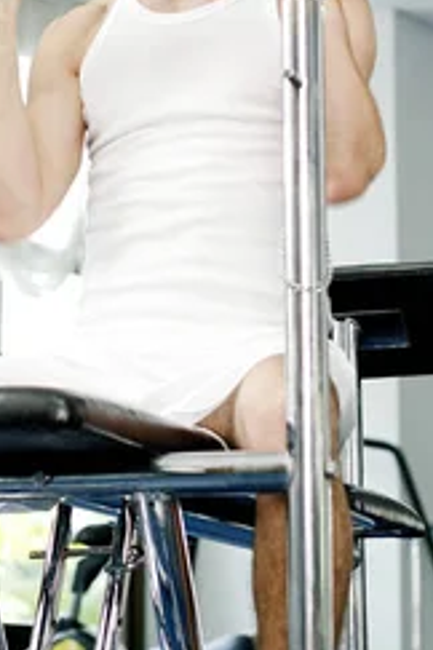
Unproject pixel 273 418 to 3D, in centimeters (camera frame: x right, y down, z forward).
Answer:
(6, 9, 190)

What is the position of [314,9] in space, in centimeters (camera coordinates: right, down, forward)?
(10, -31, 192)

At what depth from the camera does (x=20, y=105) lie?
7.38 ft

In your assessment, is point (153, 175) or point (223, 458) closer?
point (223, 458)

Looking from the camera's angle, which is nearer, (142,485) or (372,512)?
(142,485)

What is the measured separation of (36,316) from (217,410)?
491cm

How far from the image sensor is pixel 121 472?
1824 millimetres

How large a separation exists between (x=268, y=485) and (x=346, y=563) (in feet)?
0.68

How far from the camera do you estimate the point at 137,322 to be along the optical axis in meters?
2.08

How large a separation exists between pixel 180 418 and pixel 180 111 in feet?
1.27

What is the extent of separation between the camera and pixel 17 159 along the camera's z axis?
89.0 inches

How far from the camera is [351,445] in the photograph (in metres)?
2.68

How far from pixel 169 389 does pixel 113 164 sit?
0.35 metres

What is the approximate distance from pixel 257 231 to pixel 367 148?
160mm

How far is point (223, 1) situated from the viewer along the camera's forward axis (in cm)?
225

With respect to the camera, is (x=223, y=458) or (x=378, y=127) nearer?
(x=223, y=458)

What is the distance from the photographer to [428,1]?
7104 millimetres

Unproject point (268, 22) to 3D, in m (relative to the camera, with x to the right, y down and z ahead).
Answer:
(0.06, -0.34, 2.21)

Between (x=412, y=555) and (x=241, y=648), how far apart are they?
4.30 feet

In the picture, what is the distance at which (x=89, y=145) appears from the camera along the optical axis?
231 centimetres

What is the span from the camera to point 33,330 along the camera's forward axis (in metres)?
6.84
